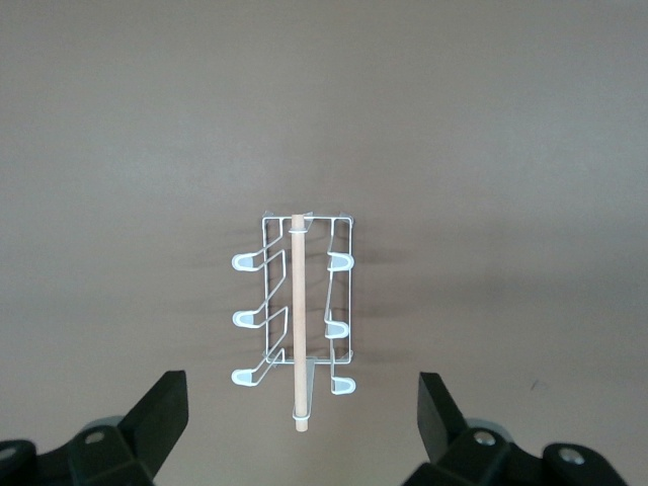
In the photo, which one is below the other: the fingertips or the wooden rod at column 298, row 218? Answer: the fingertips
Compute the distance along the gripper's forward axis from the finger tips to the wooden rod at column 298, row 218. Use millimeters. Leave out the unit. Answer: 256
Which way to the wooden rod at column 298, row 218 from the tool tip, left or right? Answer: left
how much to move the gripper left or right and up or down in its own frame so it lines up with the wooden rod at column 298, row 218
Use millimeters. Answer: left 21, up 71
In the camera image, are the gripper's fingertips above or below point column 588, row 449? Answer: above
